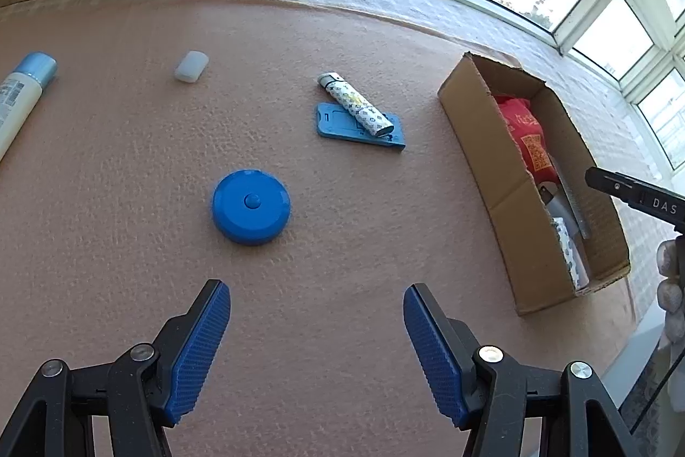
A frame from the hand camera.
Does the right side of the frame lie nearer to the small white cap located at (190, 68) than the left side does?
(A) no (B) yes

A

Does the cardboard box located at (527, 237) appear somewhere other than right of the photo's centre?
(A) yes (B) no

B

